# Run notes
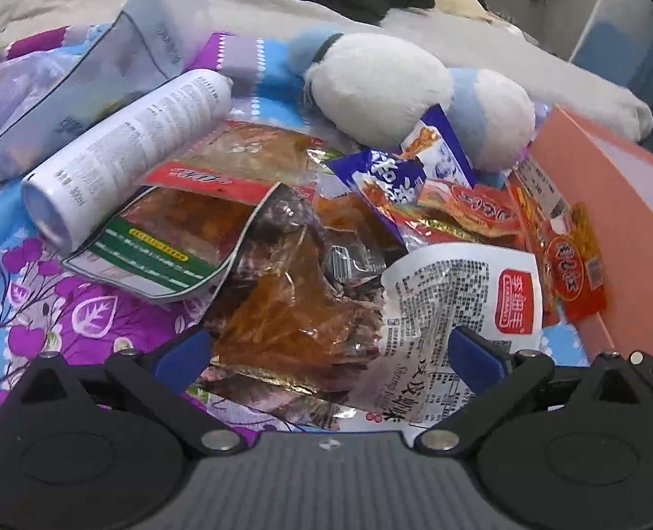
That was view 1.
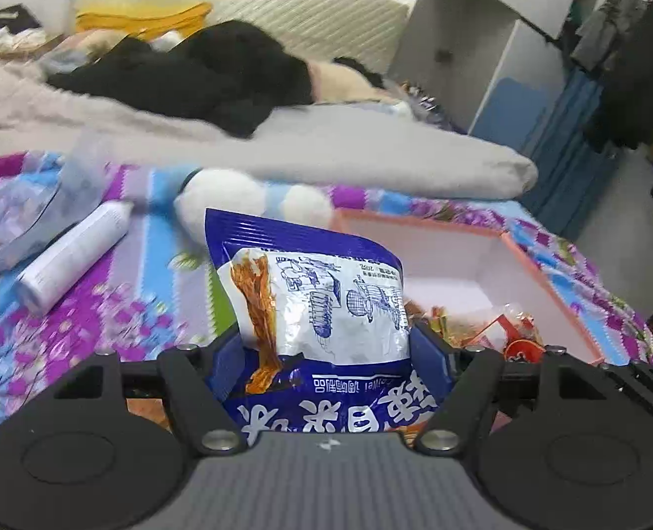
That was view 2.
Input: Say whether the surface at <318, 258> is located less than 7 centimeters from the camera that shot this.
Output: No.
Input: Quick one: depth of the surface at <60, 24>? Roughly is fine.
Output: 122 centimeters.
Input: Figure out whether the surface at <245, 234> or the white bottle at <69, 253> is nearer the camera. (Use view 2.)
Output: The surface at <245, 234>.
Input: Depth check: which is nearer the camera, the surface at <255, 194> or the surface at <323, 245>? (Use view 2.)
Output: The surface at <323, 245>.
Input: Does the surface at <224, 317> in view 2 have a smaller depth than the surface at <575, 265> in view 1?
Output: No.
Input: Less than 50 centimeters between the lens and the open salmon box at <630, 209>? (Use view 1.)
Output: Yes.
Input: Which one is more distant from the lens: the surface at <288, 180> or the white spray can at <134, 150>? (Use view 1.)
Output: The surface at <288, 180>.
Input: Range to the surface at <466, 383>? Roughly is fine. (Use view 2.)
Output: 8 centimeters.
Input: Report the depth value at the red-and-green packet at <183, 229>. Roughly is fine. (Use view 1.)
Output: 22 centimeters.
